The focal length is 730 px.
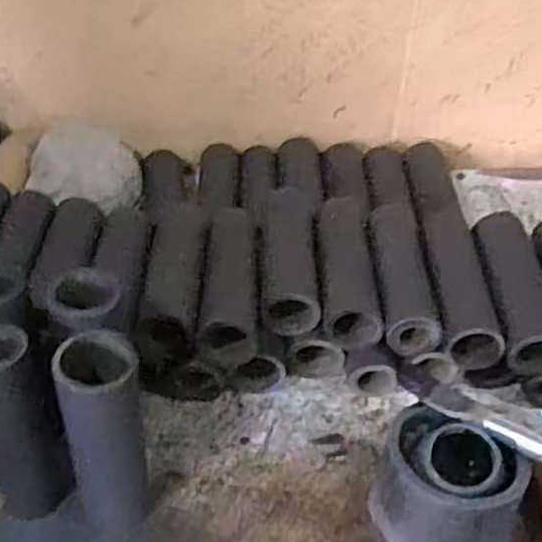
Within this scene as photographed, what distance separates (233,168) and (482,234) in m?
0.33

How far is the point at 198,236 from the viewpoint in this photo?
2.500ft

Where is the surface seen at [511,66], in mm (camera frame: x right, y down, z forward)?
(296, -253, 932)

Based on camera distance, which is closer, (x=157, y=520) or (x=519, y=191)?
(x=157, y=520)

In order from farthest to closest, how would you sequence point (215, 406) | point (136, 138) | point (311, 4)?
point (136, 138), point (311, 4), point (215, 406)

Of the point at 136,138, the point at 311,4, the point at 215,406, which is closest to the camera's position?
the point at 215,406

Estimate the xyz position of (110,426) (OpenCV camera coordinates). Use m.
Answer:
(-0.120, 0.117, 0.536)

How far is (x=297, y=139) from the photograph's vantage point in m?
0.98

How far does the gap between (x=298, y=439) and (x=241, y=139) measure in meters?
0.45

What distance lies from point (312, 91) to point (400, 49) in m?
0.12

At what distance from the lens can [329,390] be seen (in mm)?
717

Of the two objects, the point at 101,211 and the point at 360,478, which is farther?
the point at 101,211

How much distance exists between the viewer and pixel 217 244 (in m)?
0.75

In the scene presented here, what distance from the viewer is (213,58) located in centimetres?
90.6

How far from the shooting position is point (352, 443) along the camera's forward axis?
0.67 meters

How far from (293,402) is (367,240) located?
187mm

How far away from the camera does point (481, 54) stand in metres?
0.92

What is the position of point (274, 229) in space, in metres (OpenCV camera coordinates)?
(0.003, -0.043, 0.778)

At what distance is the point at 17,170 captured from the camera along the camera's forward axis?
2.900 ft

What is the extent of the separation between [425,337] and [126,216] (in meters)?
0.34

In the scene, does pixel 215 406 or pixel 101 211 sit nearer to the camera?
pixel 215 406

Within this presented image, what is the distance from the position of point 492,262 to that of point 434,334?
11.5 centimetres

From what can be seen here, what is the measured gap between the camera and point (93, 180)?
0.84 metres
